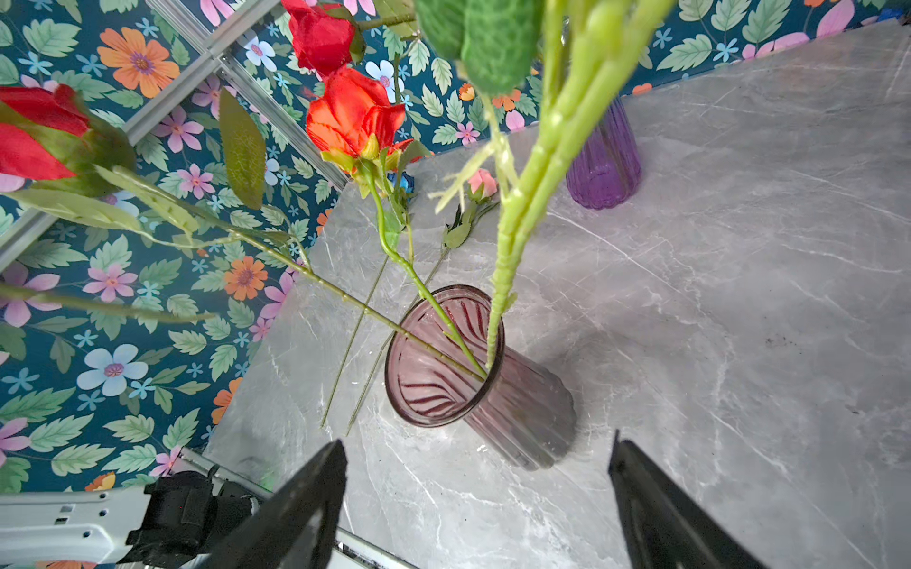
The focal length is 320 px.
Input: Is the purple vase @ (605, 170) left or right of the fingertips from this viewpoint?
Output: right
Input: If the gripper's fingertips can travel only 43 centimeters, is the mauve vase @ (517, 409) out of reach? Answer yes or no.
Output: No.
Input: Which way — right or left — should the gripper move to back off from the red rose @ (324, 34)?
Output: right
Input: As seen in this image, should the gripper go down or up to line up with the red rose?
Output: up
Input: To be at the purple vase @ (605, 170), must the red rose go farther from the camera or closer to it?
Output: farther
